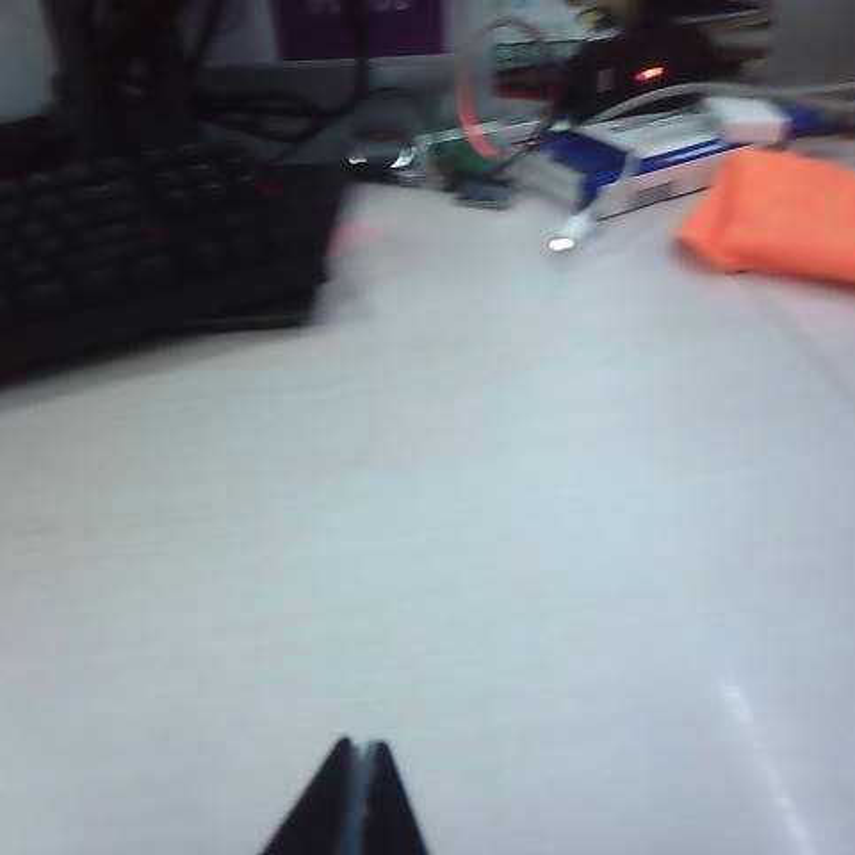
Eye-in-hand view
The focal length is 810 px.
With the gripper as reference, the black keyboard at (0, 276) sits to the left.
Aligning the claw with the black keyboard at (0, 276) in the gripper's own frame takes 19.4 cm to the left and 3.9 cm down.
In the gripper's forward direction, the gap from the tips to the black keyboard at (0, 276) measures 29.1 cm.
